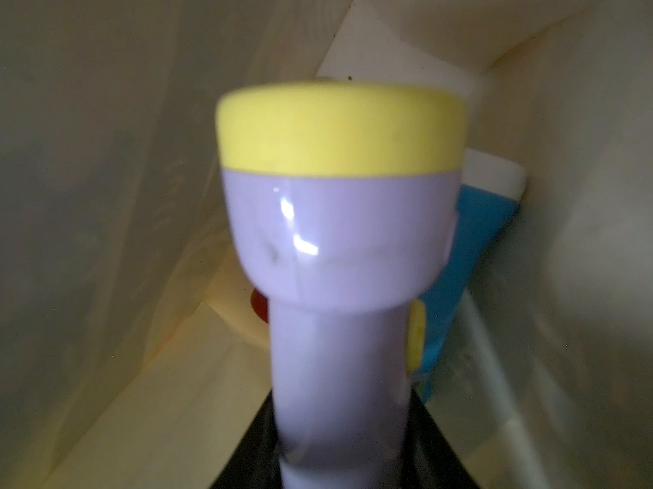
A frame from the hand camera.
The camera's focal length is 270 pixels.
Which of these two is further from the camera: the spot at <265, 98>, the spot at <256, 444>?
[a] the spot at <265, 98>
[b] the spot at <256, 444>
[b]
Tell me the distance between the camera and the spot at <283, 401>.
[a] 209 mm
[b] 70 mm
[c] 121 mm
[b]
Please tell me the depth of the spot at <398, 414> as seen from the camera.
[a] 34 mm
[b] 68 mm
[b]
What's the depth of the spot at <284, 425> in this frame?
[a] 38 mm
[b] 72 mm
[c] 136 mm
[b]
